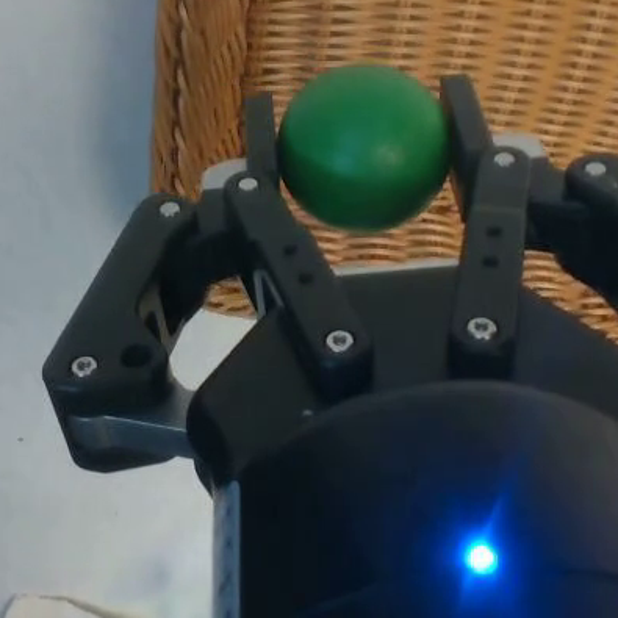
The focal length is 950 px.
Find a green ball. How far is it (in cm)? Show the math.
Pixel: (362, 140)
Endpoints: (279, 148), (448, 148)
Apparent span = 448 - 279 = 169 px
True span ~ 3.6 cm
Depth = focal length * true span / apparent span = 950 * 3.6 / 169 = 20.2 cm
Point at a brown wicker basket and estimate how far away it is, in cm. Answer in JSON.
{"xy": [595, 30], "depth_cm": 37.8}
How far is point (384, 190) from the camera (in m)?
0.20
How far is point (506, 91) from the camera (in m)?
0.40
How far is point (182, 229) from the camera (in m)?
0.18
